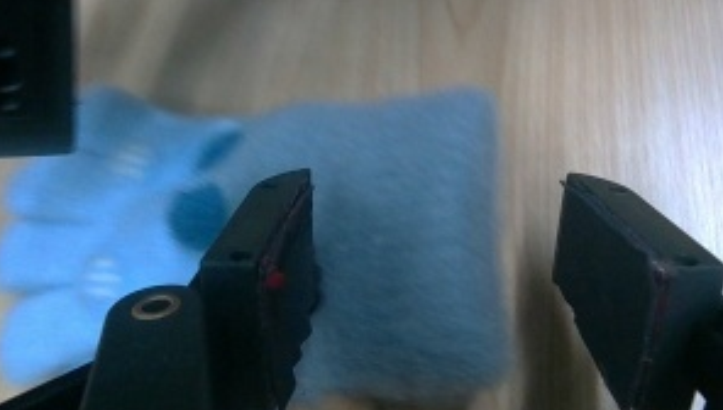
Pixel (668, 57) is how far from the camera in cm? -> 12.6 centimetres.
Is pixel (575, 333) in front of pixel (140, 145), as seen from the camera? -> Yes.
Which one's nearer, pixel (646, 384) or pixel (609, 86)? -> Pixel (646, 384).
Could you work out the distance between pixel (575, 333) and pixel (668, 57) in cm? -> 7.3 centimetres.
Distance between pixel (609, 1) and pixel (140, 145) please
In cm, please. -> 12.8 centimetres.
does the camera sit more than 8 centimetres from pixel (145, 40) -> Yes.
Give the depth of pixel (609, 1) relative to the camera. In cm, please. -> 13.6 centimetres.
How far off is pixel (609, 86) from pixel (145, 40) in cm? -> 14.6 centimetres.
